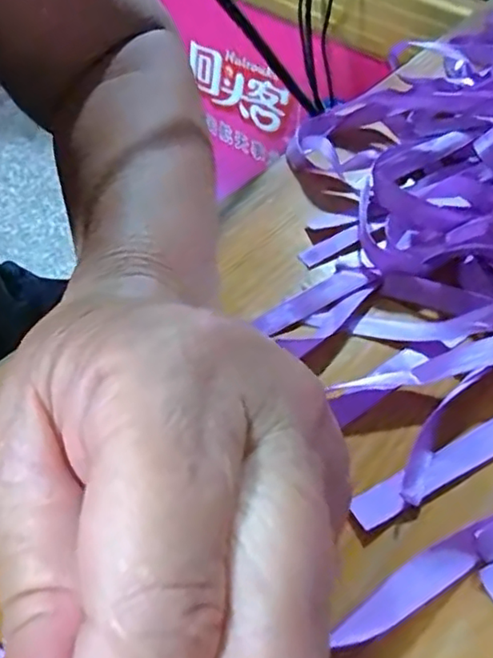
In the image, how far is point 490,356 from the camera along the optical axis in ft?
0.697

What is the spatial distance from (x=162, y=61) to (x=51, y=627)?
25.4 cm

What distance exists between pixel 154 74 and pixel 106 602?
246 mm

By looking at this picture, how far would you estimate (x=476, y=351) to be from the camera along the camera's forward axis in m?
0.216

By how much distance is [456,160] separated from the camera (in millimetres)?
285

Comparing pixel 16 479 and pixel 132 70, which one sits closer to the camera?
pixel 16 479

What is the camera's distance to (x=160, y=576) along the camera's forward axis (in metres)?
0.085

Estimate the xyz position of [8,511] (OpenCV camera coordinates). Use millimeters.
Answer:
(-42, 32, 112)

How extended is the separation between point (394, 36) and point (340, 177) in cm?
31.9

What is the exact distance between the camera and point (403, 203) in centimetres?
26.0

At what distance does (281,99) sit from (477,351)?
55.4 centimetres

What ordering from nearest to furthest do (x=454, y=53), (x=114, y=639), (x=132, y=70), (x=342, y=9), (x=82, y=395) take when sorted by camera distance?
(x=114, y=639) < (x=82, y=395) < (x=132, y=70) < (x=454, y=53) < (x=342, y=9)

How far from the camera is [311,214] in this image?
0.286 m

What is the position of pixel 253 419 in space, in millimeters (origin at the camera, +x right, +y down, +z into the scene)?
(1, 15, 106)

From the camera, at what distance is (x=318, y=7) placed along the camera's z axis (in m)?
0.558

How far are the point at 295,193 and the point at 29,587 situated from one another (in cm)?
22.7

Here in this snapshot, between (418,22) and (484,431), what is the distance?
0.421 meters

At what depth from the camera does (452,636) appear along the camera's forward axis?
0.550 feet

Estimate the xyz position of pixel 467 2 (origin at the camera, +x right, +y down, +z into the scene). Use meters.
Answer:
(0.176, -0.259, 0.480)

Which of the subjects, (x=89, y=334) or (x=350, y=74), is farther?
(x=350, y=74)

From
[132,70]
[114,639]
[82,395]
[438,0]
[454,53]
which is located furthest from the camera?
[438,0]

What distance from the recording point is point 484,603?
0.173 metres

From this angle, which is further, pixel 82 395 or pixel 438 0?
pixel 438 0
